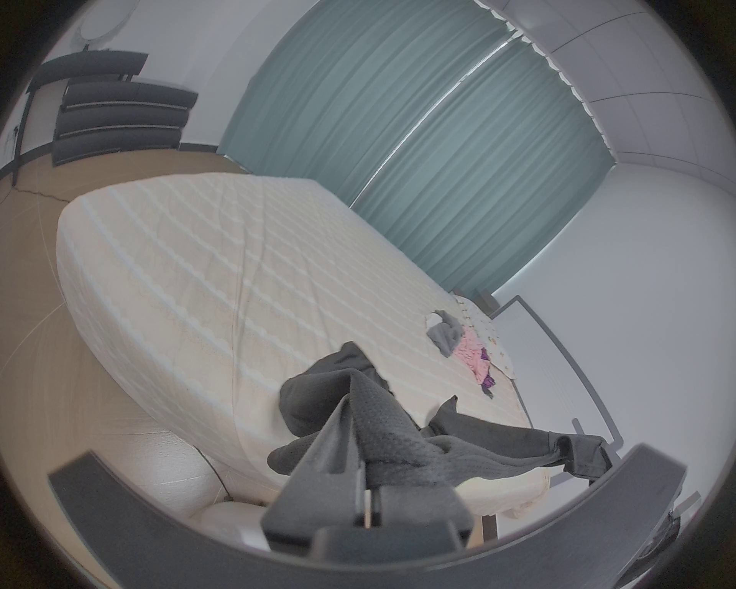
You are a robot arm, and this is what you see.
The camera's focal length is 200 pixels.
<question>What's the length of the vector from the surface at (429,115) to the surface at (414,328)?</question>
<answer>Approx. 1.70 m</answer>
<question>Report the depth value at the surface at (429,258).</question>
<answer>Approx. 1.88 m</answer>
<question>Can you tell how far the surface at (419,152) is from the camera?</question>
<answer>Approx. 1.41 m</answer>
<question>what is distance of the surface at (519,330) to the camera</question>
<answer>Approx. 1.35 m</answer>
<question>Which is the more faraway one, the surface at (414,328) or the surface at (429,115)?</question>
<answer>The surface at (429,115)</answer>
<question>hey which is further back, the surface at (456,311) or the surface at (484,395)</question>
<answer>The surface at (456,311)</answer>
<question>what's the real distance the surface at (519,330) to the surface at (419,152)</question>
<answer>Approx. 1.69 m</answer>
